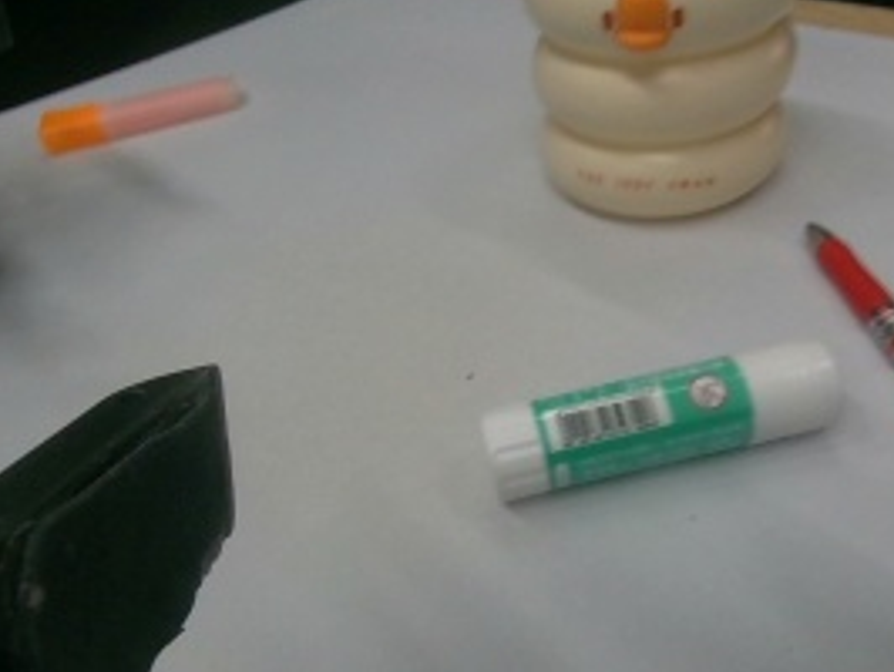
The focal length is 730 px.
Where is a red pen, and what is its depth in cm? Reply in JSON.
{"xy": [882, 320], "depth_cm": 22.7}
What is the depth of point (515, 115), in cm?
38.7
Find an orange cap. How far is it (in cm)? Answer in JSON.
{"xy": [75, 129], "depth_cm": 42.5}
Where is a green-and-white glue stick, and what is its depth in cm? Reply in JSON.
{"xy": [663, 418], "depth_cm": 19.0}
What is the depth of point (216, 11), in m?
0.75
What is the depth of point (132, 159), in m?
0.41
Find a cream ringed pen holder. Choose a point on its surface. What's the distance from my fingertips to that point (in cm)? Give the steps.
Where the fingertips would meet: at (567, 394), depth ≈ 11.2 cm
Cream ringed pen holder: at (663, 78), depth ≈ 25.2 cm
Forward = object depth - fingertip depth = 25.2 - 11.2 = 14.0 cm
Right of the fingertips ≈ 4.4 cm
Down from the fingertips ≈ -10.1 cm
Distance = sqrt(forward^2 + right^2 + down^2) = sqrt(14.0^2 + 4.4^2 + (-10.1)^2) = 17.8 cm
